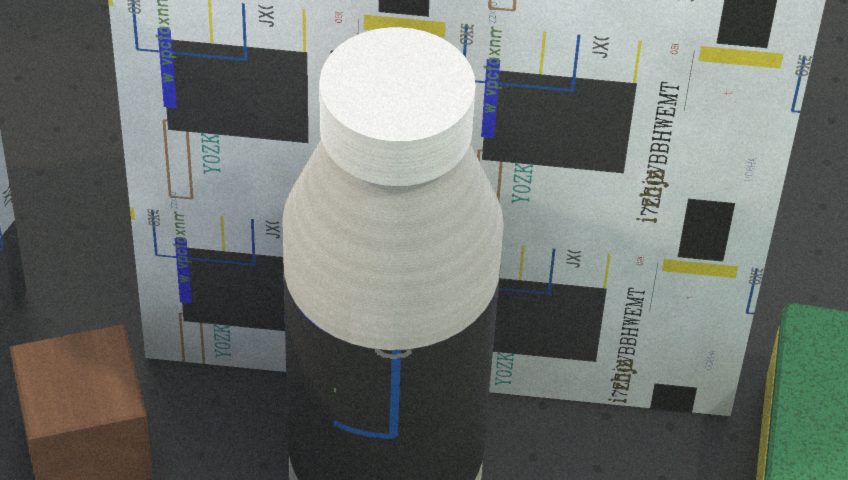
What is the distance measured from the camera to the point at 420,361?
482mm

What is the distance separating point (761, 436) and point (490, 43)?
0.138m

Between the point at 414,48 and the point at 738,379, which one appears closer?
the point at 414,48

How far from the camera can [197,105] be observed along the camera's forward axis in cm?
50.1

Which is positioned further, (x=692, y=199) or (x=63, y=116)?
(x=63, y=116)

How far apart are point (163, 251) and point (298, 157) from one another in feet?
0.162

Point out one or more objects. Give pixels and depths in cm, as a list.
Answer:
- cube [83, 407]: 53.2 cm

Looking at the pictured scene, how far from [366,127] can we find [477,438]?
108mm

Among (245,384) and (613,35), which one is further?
(245,384)

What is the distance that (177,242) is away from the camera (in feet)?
1.764

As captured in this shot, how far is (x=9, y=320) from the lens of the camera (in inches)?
22.88

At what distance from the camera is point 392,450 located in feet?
1.659

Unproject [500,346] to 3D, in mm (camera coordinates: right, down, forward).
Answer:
(18, 25, 556)

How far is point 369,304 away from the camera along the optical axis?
0.467 m

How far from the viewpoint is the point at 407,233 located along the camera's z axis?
45.8 cm

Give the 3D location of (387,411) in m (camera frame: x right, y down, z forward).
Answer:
(-0.008, 0.036, 0.494)

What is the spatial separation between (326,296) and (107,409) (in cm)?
8.5

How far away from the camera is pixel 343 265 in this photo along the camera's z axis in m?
0.464
